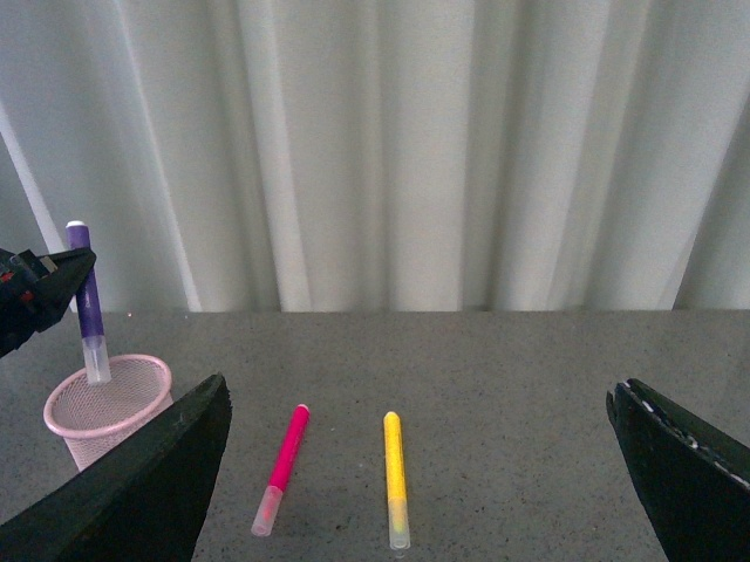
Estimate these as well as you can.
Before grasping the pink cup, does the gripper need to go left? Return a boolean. true
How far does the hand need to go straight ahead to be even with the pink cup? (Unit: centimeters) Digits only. 20.2
